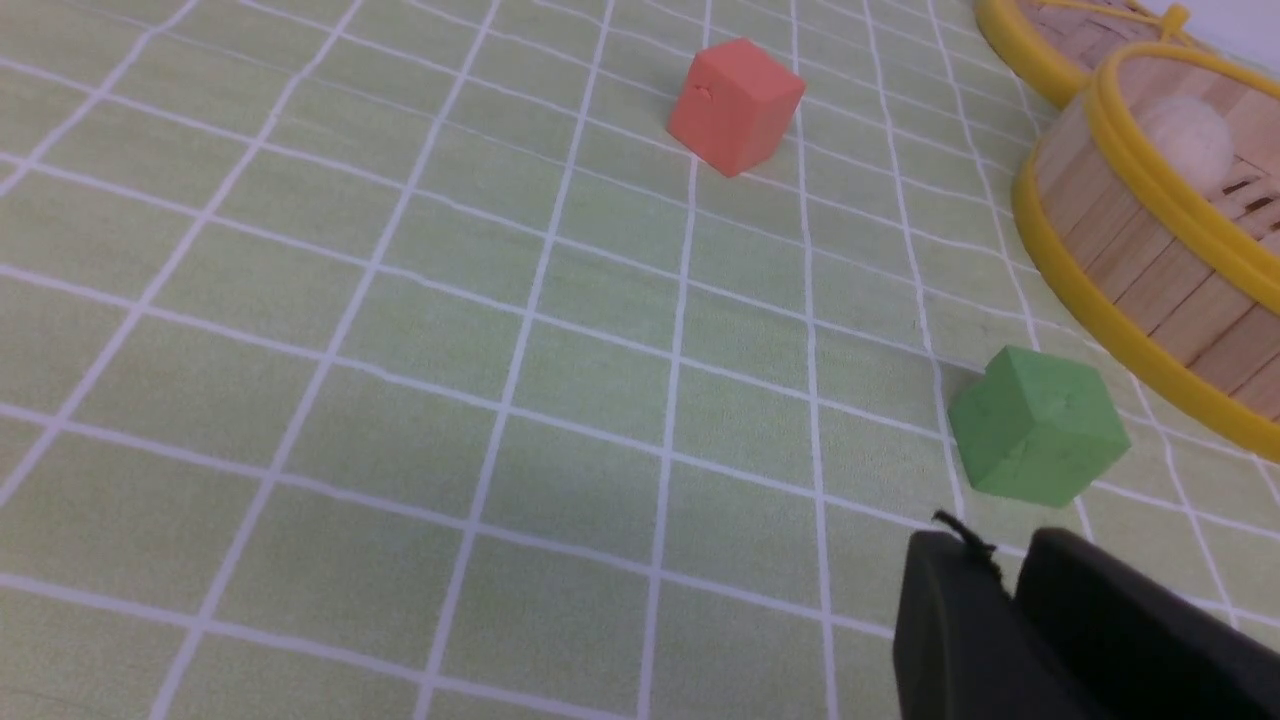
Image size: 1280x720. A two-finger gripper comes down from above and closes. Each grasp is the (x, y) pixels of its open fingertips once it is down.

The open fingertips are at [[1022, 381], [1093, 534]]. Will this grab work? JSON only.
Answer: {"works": true}

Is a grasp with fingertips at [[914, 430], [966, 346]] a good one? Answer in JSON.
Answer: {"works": false, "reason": "slips"}

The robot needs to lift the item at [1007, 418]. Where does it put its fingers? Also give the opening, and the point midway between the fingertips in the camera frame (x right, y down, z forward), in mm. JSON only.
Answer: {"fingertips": [[926, 346], [1078, 553]], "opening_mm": 84, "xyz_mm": [115, 23, 297]}

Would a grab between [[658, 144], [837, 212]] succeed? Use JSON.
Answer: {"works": false, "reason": "slips"}

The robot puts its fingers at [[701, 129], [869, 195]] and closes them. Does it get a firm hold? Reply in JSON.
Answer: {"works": false, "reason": "finger_hits_object"}

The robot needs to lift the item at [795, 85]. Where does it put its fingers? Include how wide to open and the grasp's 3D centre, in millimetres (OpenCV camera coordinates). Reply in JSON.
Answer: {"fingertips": [[675, 89], [780, 168]], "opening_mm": 57, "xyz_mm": [34, -100, 371]}

